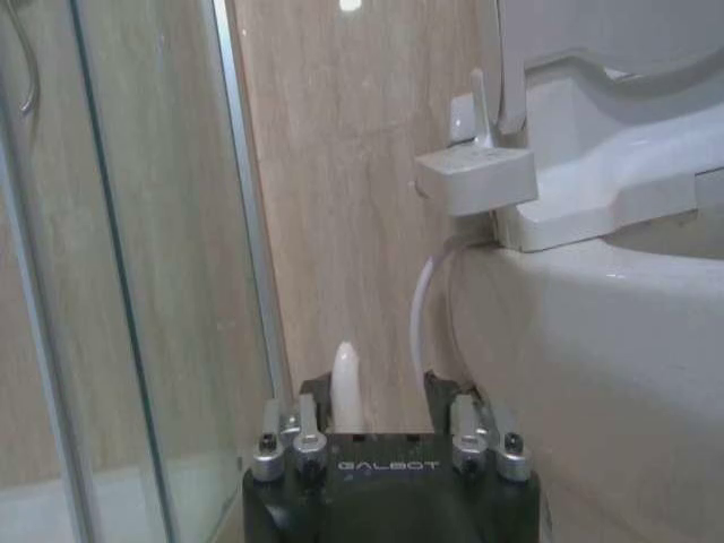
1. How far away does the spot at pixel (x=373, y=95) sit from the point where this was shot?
747 mm
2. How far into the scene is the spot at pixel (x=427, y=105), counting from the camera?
740 mm
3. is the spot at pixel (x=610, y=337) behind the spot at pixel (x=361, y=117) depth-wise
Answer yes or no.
No
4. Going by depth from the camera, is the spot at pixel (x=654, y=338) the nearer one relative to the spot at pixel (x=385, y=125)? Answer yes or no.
Yes
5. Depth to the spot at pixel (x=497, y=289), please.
432 mm
